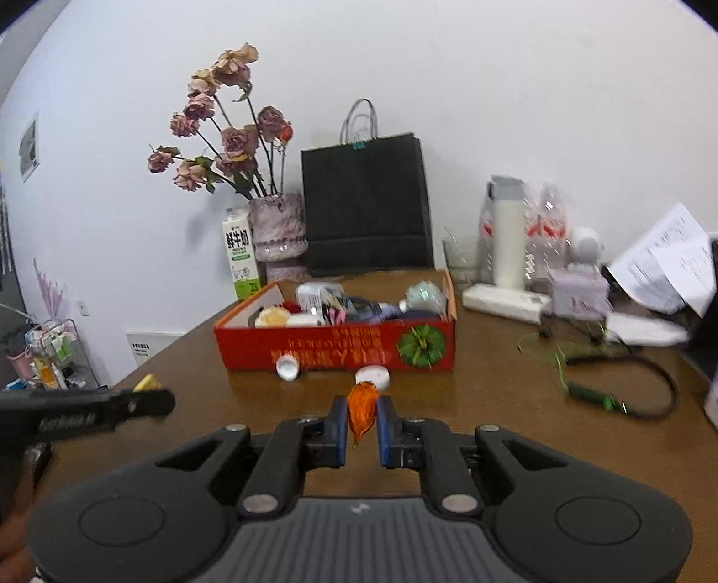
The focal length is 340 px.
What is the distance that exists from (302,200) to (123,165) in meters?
0.76

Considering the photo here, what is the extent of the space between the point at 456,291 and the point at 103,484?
65.0cm

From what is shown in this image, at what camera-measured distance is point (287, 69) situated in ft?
2.27

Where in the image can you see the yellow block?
(148, 383)

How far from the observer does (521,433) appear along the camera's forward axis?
26.9 centimetres

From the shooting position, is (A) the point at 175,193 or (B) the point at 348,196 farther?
(A) the point at 175,193

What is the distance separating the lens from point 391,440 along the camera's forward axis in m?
0.09

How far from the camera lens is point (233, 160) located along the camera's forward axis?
593mm

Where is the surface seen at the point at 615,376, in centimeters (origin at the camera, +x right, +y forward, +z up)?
(31.0, 31.5, -9.5)

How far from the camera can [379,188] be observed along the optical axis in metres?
0.64

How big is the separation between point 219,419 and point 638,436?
45.1 centimetres

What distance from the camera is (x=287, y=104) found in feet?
2.38

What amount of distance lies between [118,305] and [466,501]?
1.50 metres

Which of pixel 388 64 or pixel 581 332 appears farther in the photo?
pixel 388 64

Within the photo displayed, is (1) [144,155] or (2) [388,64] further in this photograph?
(1) [144,155]

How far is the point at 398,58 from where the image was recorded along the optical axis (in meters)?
0.62

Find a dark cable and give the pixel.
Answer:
(673,391)

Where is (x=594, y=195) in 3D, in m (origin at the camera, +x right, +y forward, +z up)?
(0.507, 0.587, 0.222)

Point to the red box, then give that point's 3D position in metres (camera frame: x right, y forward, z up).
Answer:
[333,350], at (-0.032, 0.411, -0.072)

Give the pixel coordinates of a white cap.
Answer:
[287, 368]

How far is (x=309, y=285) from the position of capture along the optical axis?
596mm
